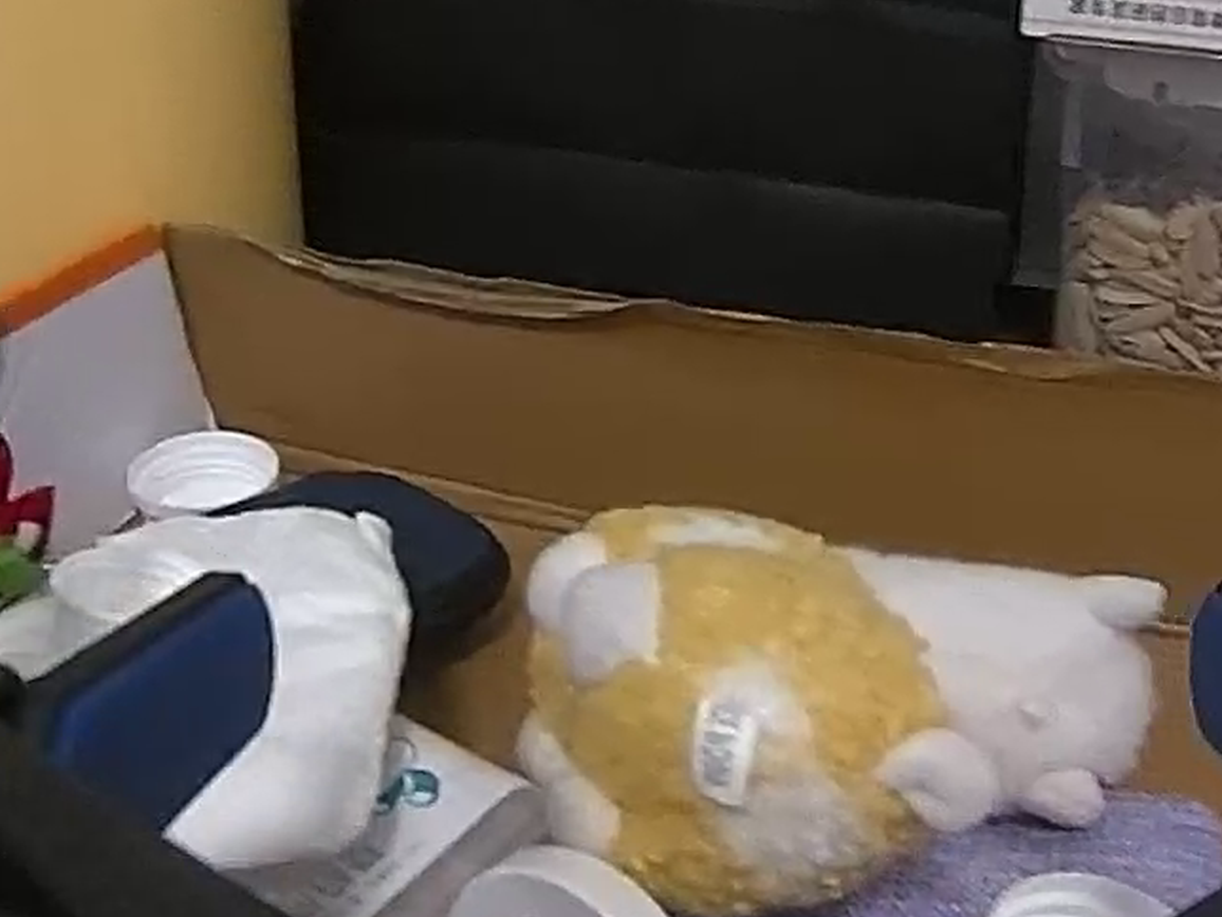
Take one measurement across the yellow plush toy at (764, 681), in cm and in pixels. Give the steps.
True size ≈ 5.6 cm
Endpoints: (547, 800), (892, 612)
Apparent size = √((892 - 547)² + (800 - 612)²) = 393 px
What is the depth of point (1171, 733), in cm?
29.5
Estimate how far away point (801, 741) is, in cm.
17.5
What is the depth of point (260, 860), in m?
0.182
